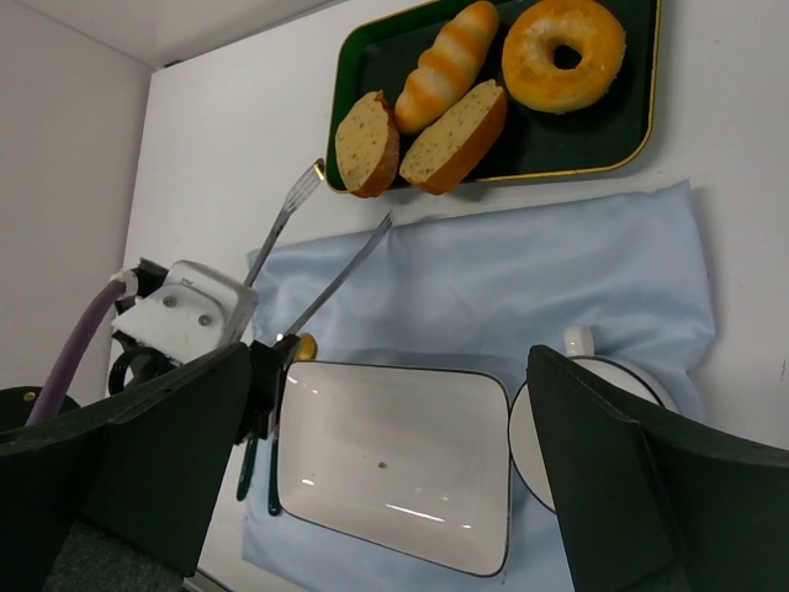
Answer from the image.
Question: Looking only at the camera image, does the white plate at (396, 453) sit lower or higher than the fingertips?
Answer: The white plate at (396, 453) is lower in the camera image.

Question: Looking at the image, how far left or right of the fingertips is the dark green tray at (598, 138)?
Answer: From here, 15.2 centimetres right.

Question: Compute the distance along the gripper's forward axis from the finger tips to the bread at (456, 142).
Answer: Roughly 25.9 centimetres ahead of the tips.

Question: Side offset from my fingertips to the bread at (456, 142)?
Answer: Maybe 4.5 centimetres right.

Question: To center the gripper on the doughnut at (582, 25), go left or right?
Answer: Right, as far as I can tell.

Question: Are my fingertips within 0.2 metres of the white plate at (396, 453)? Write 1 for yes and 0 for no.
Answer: 0

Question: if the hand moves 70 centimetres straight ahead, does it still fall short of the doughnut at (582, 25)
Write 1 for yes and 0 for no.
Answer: 0

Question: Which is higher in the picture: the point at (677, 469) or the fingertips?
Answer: In the picture, the fingertips appear higher than the point at (677, 469).

